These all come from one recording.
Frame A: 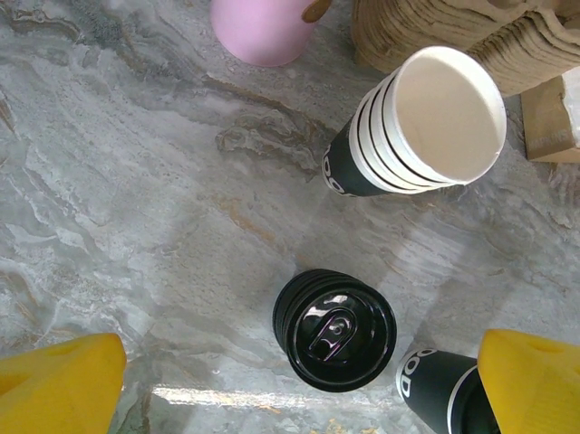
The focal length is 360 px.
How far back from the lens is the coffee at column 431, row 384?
12.1 in
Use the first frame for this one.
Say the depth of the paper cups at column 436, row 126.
11.3 in
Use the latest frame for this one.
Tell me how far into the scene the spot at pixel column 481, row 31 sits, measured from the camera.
11.3 in
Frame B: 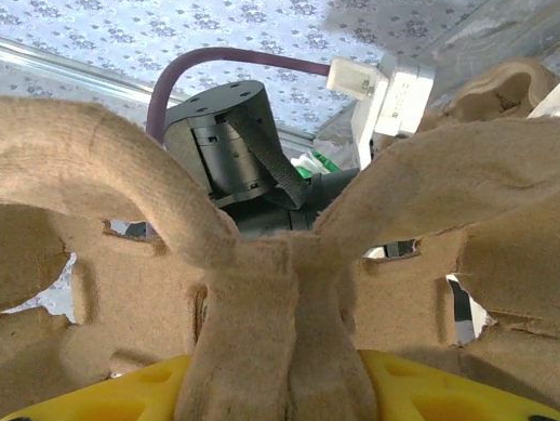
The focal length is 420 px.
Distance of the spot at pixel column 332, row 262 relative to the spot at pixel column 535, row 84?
16.8 in
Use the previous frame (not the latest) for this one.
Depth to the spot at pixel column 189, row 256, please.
12.8 in
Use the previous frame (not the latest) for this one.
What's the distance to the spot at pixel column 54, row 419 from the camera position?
2.7 in
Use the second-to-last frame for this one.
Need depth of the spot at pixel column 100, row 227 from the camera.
12.2 in
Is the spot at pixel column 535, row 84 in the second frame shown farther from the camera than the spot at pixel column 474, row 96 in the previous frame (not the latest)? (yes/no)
yes
